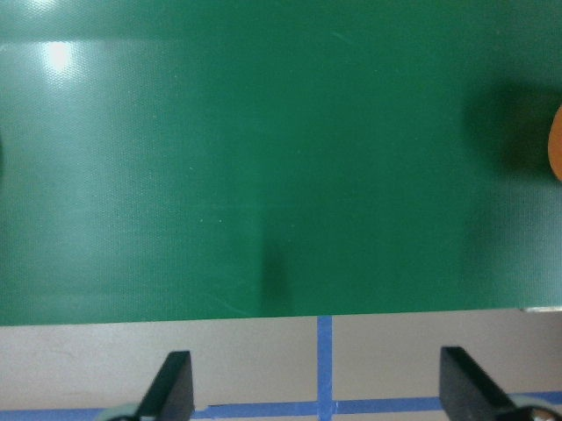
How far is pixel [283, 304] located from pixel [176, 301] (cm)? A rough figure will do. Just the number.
5

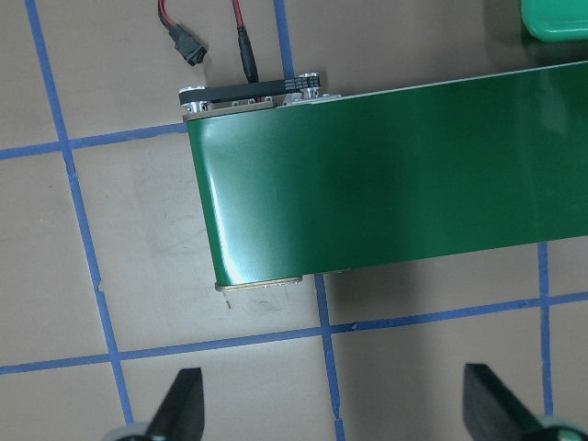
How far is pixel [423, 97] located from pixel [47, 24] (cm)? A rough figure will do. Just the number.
37

